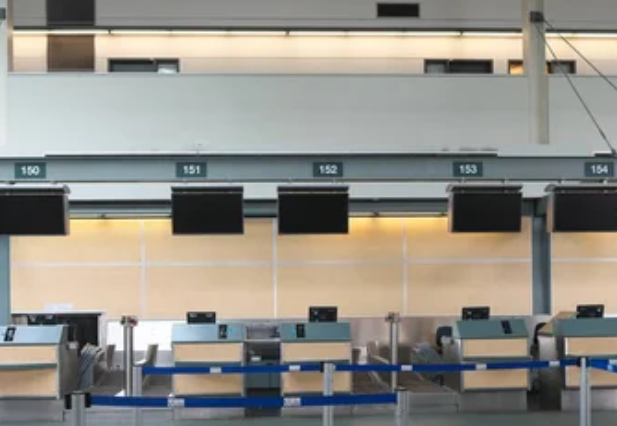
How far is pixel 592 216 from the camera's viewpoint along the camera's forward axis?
9.69 m

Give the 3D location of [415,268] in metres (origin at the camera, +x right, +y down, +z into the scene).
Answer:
(2.05, 1.07, 14.68)

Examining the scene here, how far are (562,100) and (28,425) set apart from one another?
30.5ft

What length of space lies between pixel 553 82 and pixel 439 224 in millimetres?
3585

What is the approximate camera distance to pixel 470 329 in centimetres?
1068

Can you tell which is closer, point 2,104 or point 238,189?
point 238,189

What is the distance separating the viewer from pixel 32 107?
463 inches

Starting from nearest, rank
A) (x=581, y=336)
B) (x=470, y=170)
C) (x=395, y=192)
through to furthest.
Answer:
(x=470, y=170), (x=581, y=336), (x=395, y=192)

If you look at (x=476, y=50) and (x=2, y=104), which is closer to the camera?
(x=2, y=104)

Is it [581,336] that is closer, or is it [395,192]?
[581,336]

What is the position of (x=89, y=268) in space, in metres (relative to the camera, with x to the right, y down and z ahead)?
(-4.11, 1.04, 14.23)

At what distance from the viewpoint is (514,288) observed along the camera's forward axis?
14.8 metres

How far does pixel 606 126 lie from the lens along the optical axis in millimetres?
12267

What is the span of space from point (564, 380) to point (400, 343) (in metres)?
4.10

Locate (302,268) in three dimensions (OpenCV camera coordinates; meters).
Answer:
(-0.11, 1.06, 14.52)

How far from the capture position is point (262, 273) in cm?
1445

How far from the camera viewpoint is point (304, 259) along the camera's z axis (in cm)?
1452

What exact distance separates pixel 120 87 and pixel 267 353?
15.9 feet

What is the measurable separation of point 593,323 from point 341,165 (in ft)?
15.4

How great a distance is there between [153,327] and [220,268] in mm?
1660

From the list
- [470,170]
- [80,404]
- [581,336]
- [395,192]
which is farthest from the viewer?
[395,192]

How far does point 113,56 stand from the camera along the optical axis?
13.1 metres

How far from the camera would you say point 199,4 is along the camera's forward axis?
13.2 meters
